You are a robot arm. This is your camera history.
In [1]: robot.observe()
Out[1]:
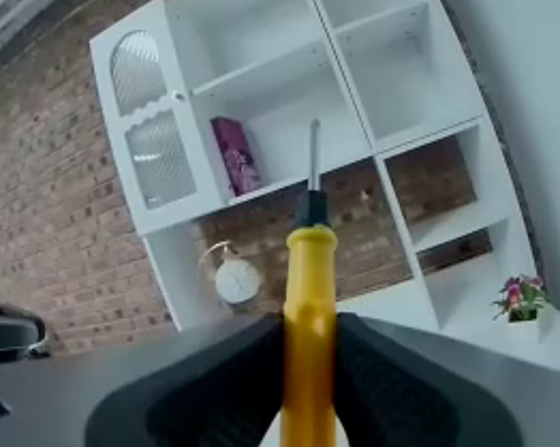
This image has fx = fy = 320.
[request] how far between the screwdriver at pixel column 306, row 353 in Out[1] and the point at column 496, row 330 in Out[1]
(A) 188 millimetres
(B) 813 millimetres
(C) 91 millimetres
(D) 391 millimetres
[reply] B
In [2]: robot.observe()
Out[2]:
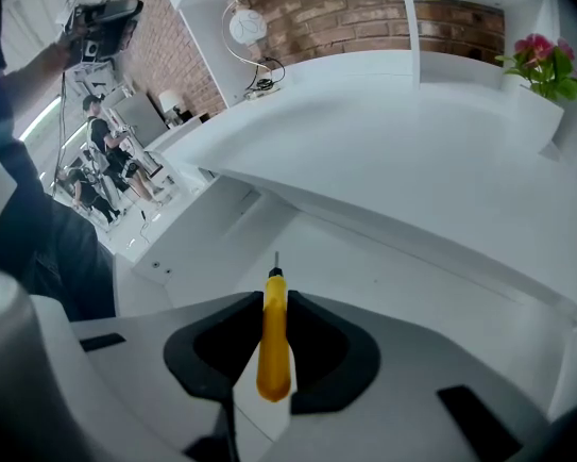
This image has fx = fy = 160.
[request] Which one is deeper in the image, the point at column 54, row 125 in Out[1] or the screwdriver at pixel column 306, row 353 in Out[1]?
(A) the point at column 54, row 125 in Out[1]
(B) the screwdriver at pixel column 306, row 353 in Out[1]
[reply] A
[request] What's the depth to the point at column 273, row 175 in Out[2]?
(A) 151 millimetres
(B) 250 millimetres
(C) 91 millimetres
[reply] A
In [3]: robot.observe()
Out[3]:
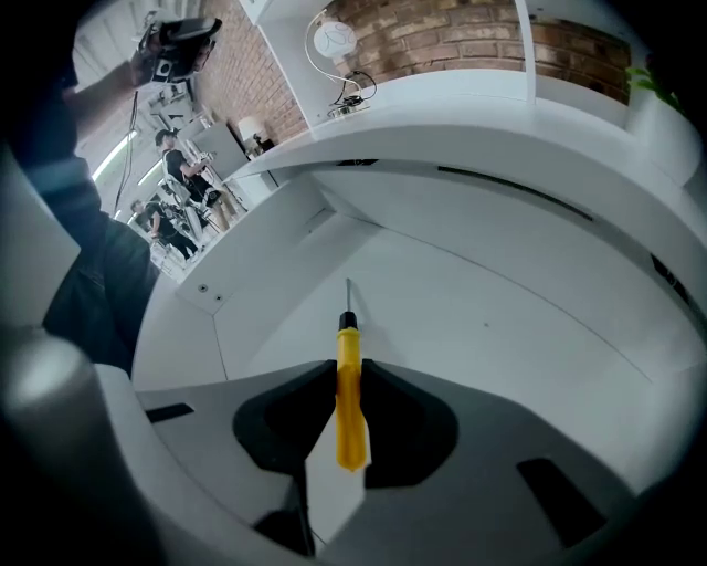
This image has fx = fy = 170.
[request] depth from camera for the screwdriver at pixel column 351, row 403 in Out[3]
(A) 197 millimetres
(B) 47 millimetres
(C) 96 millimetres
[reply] C
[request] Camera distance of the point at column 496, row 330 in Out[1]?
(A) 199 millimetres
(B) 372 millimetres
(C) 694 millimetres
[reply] C
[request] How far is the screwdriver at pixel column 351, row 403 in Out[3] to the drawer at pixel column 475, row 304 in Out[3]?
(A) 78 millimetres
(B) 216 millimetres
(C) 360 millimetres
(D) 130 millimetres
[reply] D
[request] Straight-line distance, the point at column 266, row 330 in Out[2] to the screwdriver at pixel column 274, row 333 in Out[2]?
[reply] 6 millimetres
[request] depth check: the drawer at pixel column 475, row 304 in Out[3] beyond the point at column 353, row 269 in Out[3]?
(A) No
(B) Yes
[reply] A
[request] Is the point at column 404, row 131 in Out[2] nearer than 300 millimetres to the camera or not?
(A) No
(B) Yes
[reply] B
